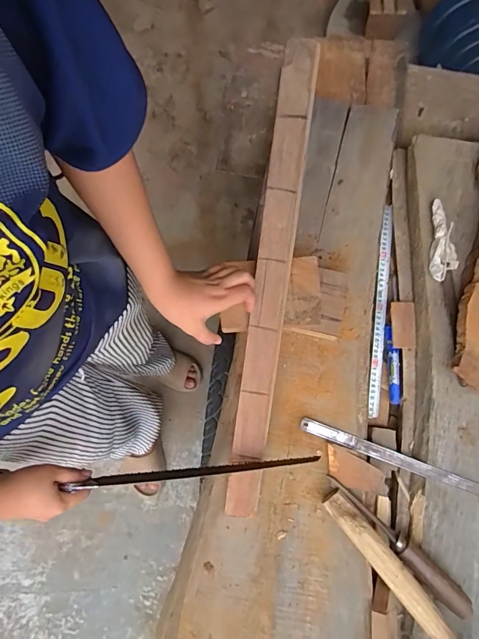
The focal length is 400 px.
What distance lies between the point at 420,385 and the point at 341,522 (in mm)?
255

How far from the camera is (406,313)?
67.4 cm

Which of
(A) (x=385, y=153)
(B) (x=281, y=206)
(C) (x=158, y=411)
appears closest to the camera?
(B) (x=281, y=206)

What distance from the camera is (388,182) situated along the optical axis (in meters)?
0.733

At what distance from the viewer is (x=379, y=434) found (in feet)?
2.146

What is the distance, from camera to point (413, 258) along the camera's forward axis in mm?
701

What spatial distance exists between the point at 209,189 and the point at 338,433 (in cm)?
115.9

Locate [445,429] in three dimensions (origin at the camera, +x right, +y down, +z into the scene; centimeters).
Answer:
(33.2, 17.7, 64.2)

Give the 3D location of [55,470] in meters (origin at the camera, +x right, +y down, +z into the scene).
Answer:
(-0.252, 0.207, 0.547)

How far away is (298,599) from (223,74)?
1760mm

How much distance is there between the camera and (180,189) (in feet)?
5.256

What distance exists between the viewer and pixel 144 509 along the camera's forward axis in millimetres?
1251

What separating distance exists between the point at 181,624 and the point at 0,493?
1.129 ft

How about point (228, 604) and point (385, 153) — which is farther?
point (385, 153)

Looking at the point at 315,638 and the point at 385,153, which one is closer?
the point at 315,638

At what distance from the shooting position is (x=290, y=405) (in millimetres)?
661

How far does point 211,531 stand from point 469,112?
36.24 inches

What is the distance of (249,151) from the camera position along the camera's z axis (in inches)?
31.16

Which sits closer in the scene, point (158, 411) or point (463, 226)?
point (463, 226)

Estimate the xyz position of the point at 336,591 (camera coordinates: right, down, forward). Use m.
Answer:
(0.146, 0.411, 0.603)

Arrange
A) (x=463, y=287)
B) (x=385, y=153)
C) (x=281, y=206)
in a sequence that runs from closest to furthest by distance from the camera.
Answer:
(x=281, y=206)
(x=463, y=287)
(x=385, y=153)

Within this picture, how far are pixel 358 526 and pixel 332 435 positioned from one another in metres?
0.131

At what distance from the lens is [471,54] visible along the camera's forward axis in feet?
4.255
